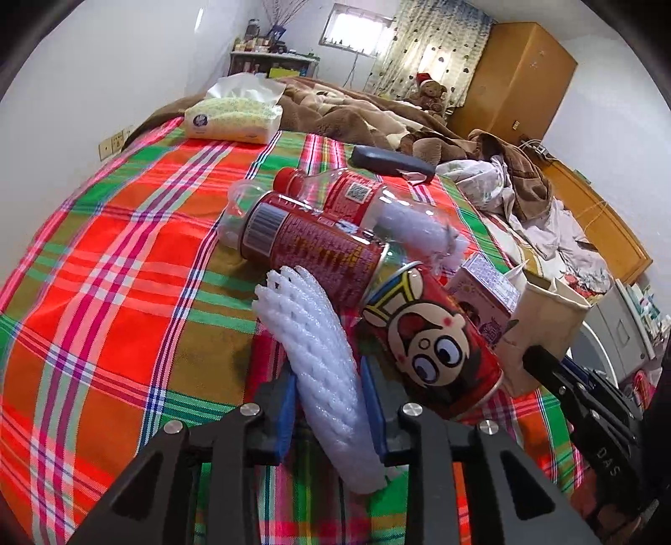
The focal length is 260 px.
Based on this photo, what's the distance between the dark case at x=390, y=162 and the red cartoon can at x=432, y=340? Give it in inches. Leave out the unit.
12.2
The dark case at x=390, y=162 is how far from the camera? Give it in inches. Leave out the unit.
13.3
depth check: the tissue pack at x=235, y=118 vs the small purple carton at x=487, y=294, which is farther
tissue pack
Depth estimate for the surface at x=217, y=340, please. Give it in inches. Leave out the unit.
5.2
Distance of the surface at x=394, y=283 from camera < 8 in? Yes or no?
yes
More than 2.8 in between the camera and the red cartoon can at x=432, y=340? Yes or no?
yes
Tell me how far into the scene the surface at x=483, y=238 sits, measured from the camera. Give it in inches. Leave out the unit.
12.6
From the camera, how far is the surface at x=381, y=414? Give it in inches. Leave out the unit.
3.0
